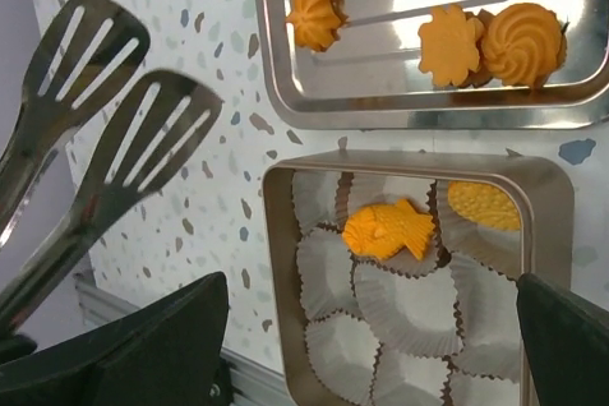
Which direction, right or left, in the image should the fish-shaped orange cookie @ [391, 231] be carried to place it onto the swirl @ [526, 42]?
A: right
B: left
A
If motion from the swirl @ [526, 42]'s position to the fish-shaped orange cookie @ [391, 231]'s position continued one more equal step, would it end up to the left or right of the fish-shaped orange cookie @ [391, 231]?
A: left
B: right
A
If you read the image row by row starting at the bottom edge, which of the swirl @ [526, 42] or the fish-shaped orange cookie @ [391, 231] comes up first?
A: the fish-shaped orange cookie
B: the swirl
A
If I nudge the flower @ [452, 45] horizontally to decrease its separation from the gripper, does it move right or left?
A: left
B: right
A
